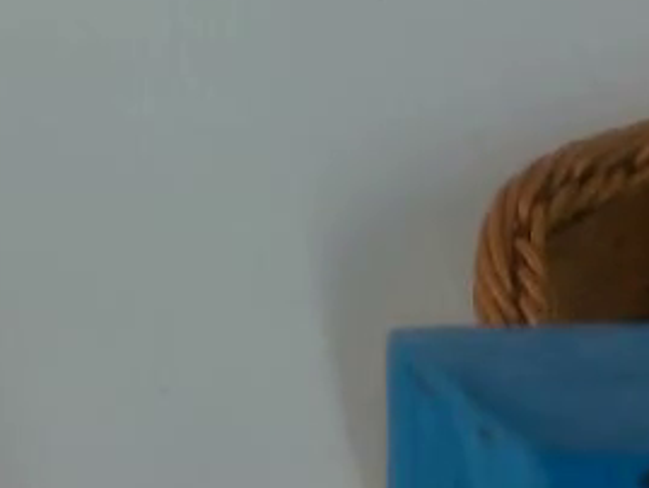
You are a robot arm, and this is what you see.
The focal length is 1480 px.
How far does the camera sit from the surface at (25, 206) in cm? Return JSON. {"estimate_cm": 38.2}
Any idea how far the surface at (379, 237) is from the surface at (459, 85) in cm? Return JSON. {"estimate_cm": 5.1}
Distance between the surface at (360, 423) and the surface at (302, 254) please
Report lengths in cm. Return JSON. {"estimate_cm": 4.7}
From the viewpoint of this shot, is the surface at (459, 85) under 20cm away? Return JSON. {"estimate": false}
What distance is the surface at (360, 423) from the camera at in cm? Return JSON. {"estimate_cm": 37.3}
